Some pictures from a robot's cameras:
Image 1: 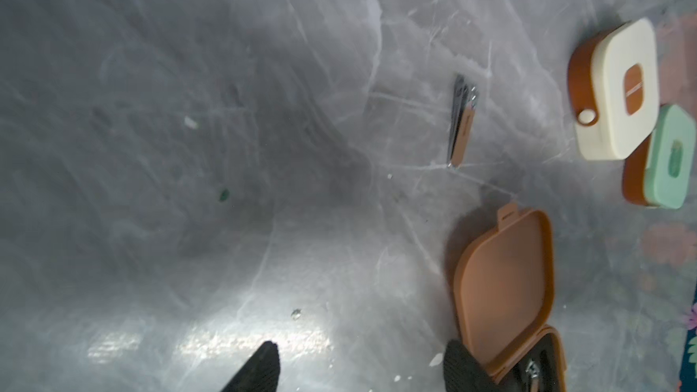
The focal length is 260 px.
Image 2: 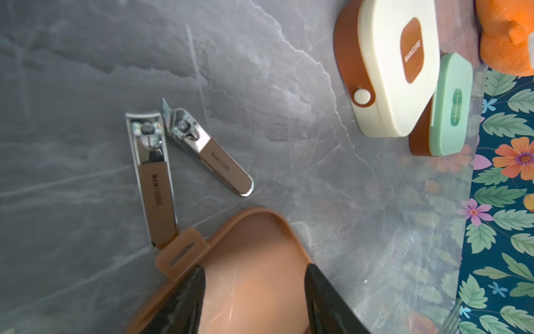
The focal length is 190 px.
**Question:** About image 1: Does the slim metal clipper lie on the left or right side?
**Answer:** right

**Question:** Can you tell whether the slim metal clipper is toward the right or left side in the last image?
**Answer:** left

